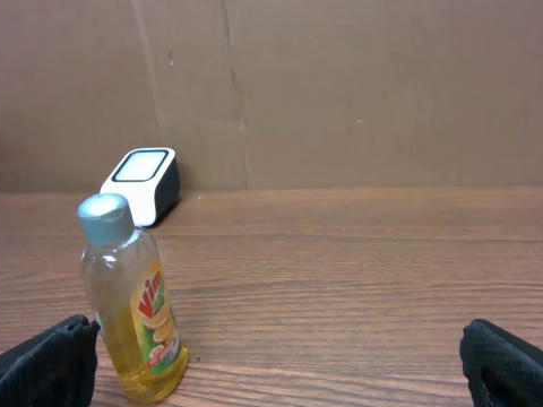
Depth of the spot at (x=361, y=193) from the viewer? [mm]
It's roughly 596 mm from the lens.
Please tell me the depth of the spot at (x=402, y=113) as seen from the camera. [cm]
55.6 cm.
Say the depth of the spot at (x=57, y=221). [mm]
The depth is 615 mm.
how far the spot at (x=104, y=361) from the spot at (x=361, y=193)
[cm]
It comes to 42.6 cm.
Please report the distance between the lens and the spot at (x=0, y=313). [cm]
Around 41.0 cm.
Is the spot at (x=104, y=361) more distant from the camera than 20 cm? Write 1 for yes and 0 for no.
1
